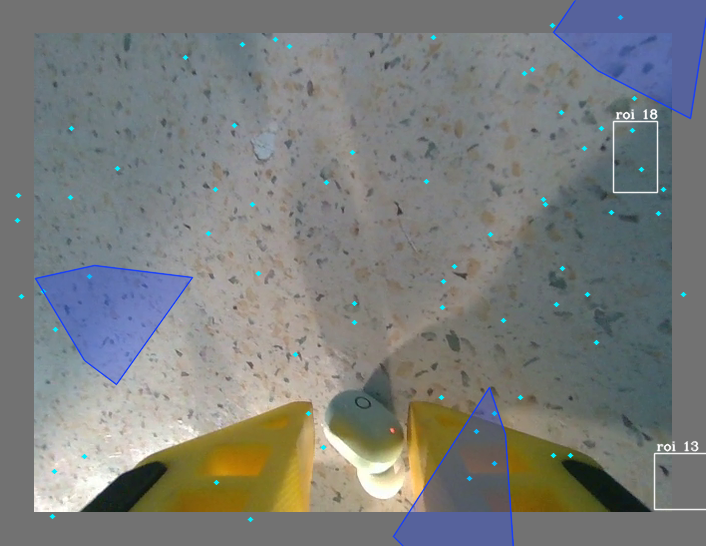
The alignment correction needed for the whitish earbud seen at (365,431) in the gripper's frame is 0.1 cm right and 0.4 cm down.
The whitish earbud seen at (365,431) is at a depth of 9.5 cm.
